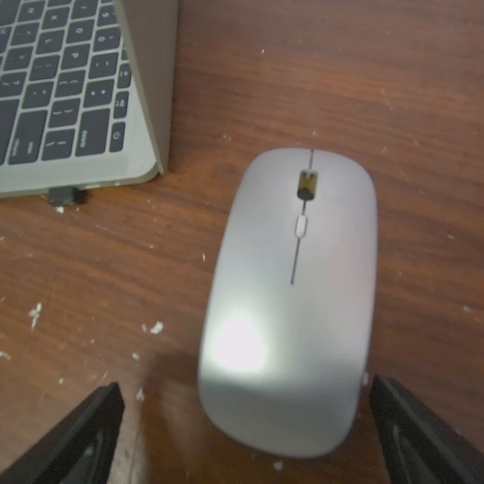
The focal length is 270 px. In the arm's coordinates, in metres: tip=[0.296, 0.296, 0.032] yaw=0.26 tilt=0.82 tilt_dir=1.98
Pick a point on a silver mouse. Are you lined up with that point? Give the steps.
Silver mouse: at (291, 301)
Going straight down, the gripper lands at: (238, 398)
Offset right in the image ≈ 0.019 m
Offset up in the image ≈ 0.029 m
Image right, in the arm's axes = (cos(yaw), sin(yaw)) = (cos(0.26), sin(0.26)) = (0.966, 0.257)
Image up, in the arm's axes = (-sin(yaw), cos(yaw)) = (-0.257, 0.966)
Move = offset right * image right + offset up * image up = 0.019 * (0.966, 0.257) + 0.029 * (-0.257, 0.966) = (0.011, 0.033) m
New position = tip + move = (0.296, 0.296) + (0.011, 0.033) = (0.307, 0.329) m
Length of the move = sqrt(0.011^2 + 0.033^2) = 0.035 m
Lined up (within 0.02 m)? 0.035 >= 0.02, so no
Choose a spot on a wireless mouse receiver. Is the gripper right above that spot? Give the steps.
Wireless mouse receiver: at (65, 195)
Going straight down, the gripper lands at: (238, 398)
Offset right in the image ≈ -0.088 m
Offset up in the image ≈ 0.081 m
Image right, in the arm's axes = (cos(yaw), sin(yaw)) = (cos(0.26), sin(0.26)) = (0.966, 0.257)
Image up, in the arm's axes = (-sin(yaw), cos(yaw)) = (-0.257, 0.966)
Move = offset right * image right + offset up * image up = -0.088 * (0.966, 0.257) + 0.081 * (-0.257, 0.966) = (-0.106, 0.056) m
New position = tip + move = (0.296, 0.296) + (-0.106, 0.056) = (0.190, 0.352) m
Length of the move = sqrt((-0.106)^2 + 0.056^2) = 0.120 m
Lined up (within 0.02 m)? 0.120 >= 0.02, so no
